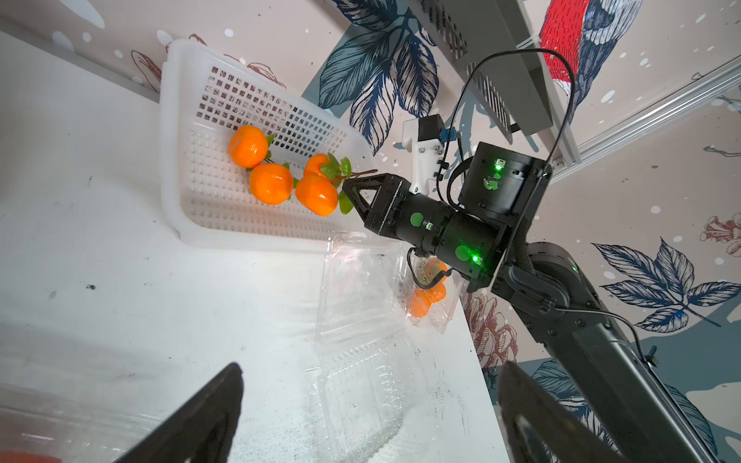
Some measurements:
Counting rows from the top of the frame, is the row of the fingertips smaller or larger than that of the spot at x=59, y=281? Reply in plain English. The row number is larger for the fingertips.
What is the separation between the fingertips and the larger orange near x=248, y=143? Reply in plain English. 14.7 in in a straight line.
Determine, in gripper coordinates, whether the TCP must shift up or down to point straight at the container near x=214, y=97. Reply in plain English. It's up in the gripper's frame.
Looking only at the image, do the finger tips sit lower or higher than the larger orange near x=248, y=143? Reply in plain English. In the image, the finger tips appear lower than the larger orange near x=248, y=143.
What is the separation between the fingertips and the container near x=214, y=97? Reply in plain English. 16.9 in in a straight line.
